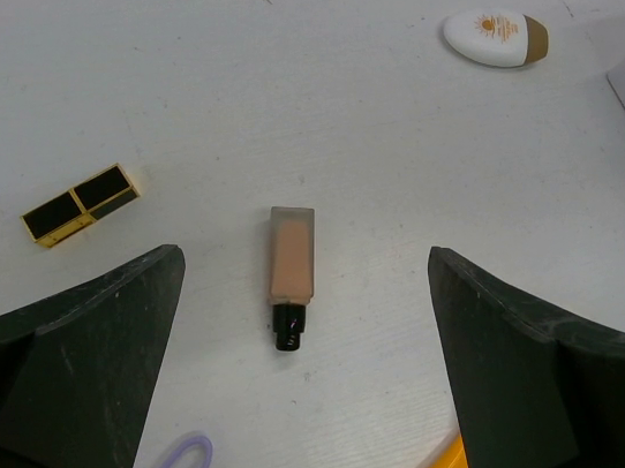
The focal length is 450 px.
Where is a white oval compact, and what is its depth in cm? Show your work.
Location: (496, 38)
Endpoints: (445, 38), (548, 38)
Size in the image = 548 - 445 = 103 px
Physical size ≈ 9.9 cm
Depth = focal length · physical size / size in the image = 450 · 9.9 / 103 = 43.3 cm
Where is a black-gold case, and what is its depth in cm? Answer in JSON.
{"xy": [81, 205], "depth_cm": 31.6}
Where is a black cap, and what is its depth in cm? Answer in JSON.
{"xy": [290, 324], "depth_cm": 31.2}
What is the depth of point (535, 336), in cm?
7.6
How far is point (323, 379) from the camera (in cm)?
32.7
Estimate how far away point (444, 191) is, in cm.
38.7
